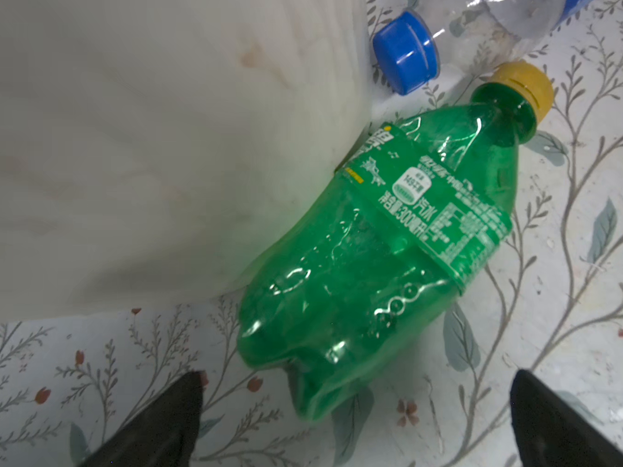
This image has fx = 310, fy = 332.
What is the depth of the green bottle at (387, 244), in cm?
11.8
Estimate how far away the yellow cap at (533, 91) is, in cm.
12.9
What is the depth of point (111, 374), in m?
0.170
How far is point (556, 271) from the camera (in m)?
0.140
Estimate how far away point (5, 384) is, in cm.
18.1
